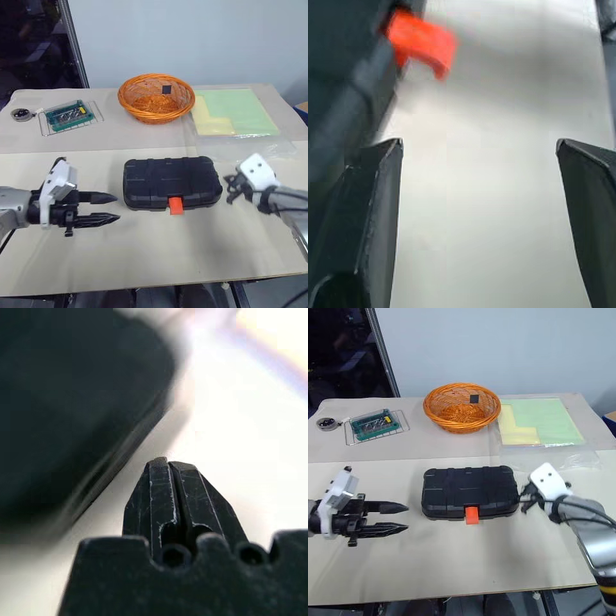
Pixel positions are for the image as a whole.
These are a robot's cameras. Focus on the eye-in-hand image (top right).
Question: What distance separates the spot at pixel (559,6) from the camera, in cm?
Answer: Depth: 38.8 centimeters.

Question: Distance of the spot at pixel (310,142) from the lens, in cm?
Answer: Looks like 15.8 centimeters.

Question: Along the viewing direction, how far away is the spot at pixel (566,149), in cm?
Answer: Maybe 9.9 centimeters.

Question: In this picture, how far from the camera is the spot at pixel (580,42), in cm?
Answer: The depth is 35.7 centimeters.

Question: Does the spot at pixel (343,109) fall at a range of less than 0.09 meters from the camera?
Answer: Nope

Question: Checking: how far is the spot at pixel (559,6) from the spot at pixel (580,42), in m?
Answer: Around 0.054 meters.

